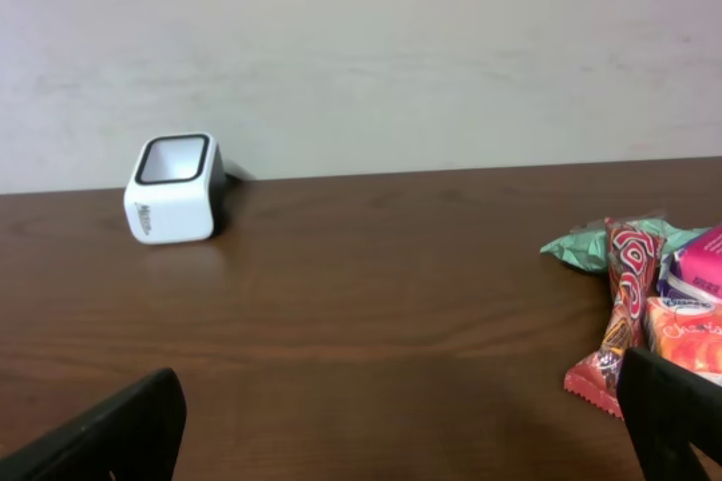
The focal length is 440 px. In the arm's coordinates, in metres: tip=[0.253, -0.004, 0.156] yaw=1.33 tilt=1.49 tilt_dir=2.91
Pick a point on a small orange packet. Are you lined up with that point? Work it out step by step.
Small orange packet: at (693, 340)
Going straight down, the gripper lands: below the picture
Offset right in the picture ≈ 0.199 m
Offset up in the picture ≈ 0.155 m
Picture right, in the arm's axes = (cos(yaw), sin(yaw)) = (cos(1.33), sin(1.33)) = (0.238, 0.971)
Picture up, in the arm's axes = (-sin(yaw), cos(yaw)) = (-0.971, 0.238)
Move = offset right × picture right + offset up × picture up = 0.199 × (0.238, 0.971) + 0.155 × (-0.971, 0.238) = (-0.103, 0.230) m
Target = tip + move = (0.253, -0.004) + (-0.103, 0.230) = (0.150, 0.226) m
Distance to move = √((-0.103)² + 0.230²) = 0.252 m
Lined up (within 0.02 m)? 0.252 ≥ 0.02, so no
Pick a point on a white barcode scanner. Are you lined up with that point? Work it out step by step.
White barcode scanner: at (175, 186)
Going straight down, the gripper lands: below the picture
Offset right in the picture ≈ -0.220 m
Offset up in the picture ≈ 0.336 m
Picture right, in the arm's axes = (cos(yaw), sin(yaw)) = (cos(1.33), sin(1.33)) = (0.238, 0.971)
Picture up, in the arm's axes = (-sin(yaw), cos(yaw)) = (-0.971, 0.238)
Move = offset right × picture right + offset up × picture up = -0.220 × (0.238, 0.971) + 0.336 × (-0.971, 0.238) = (-0.379, -0.134) m
Target = tip + move = (0.253, -0.004) + (-0.379, -0.134) = (-0.126, -0.138) m
Distance to move = √((-0.379)² + (-0.134)²) = 0.402 m
Lined up (within 0.02 m)? 0.402 ≥ 0.02, so no
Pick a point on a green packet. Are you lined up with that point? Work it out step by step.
Green packet: at (580, 249)
Going straight down, the gripper lands: below the picture
Offset right in the picture ≈ 0.165 m
Offset up in the picture ≈ 0.270 m
Picture right, in the arm's axes = (cos(yaw), sin(yaw)) = (cos(1.33), sin(1.33)) = (0.238, 0.971)
Picture up, in the arm's axes = (-sin(yaw), cos(yaw)) = (-0.971, 0.238)
Move = offset right × picture right + offset up × picture up = 0.165 × (0.238, 0.971) + 0.270 × (-0.971, 0.238) = (-0.223, 0.224) m
Target = tip + move = (0.253, -0.004) + (-0.223, 0.224) = (0.030, 0.220) m
Distance to move = √((-0.223)² + 0.224²) = 0.316 m
Lined up (within 0.02 m)? 0.316 ≥ 0.02, so no
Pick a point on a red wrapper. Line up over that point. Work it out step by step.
Red wrapper: at (634, 245)
Going straight down, the gripper lands: below the picture
Offset right in the picture ≈ 0.188 m
Offset up in the picture ≈ 0.232 m
Picture right, in the arm's axes = (cos(yaw), sin(yaw)) = (cos(1.33), sin(1.33)) = (0.238, 0.971)
Picture up, in the arm's axes = (-sin(yaw), cos(yaw)) = (-0.971, 0.238)
Move = offset right × picture right + offset up × picture up = 0.188 × (0.238, 0.971) + 0.232 × (-0.971, 0.238) = (-0.181, 0.238) m
Target = tip + move = (0.253, -0.004) + (-0.181, 0.238) = (0.072, 0.234) m
Distance to move = √((-0.181)² + 0.238²) = 0.299 m
Lined up already (within 0.02 m)? 0.299 ≥ 0.02, so no
